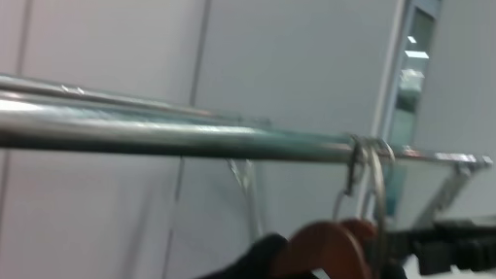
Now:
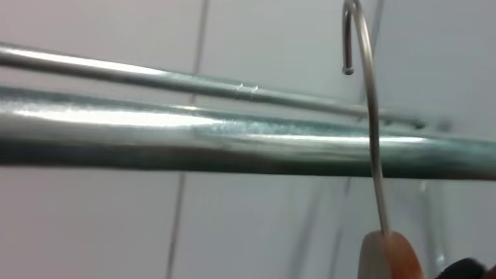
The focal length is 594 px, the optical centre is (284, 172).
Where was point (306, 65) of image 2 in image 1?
[134, 68]
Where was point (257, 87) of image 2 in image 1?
[82, 90]
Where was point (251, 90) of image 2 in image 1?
[78, 92]
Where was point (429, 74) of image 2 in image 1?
[251, 80]
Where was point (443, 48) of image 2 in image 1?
[262, 56]
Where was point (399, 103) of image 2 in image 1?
[225, 106]
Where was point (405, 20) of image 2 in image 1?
[227, 30]
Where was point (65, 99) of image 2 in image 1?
out of view
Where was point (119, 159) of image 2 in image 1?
out of view
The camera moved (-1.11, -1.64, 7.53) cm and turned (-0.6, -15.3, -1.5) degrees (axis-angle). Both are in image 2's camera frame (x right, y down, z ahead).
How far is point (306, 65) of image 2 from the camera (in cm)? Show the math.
Same point in image 1: (134, 68)
Lens distortion: small
Corrected for the turn = (134, 68) rotated by (0.6, 15.3, 1.5) degrees = (298, 63)
Shift in x = 298 - 306 = -8 px, too small to triangulate
Depth ≈ 110.1 cm
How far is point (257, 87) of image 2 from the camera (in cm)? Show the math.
Same point in image 1: (82, 90)
Lens distortion: small
Corrected for the turn = (82, 90) rotated by (0.6, 15.3, 1.5) degrees = (250, 85)
Shift in x = 250 - 257 = -7 px, too small to triangulate
Depth ≈ 82.3 cm
